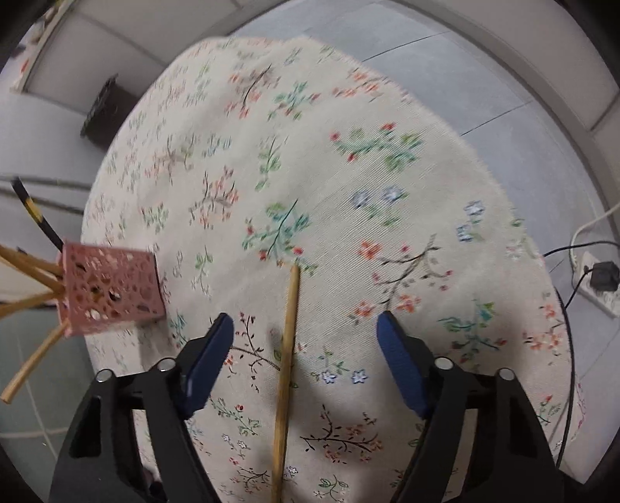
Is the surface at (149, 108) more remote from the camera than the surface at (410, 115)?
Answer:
yes
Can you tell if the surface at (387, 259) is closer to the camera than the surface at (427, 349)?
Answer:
no
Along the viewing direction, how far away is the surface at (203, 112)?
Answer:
roughly 18.7 centimetres
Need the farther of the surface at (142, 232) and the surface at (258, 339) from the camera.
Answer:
the surface at (142, 232)
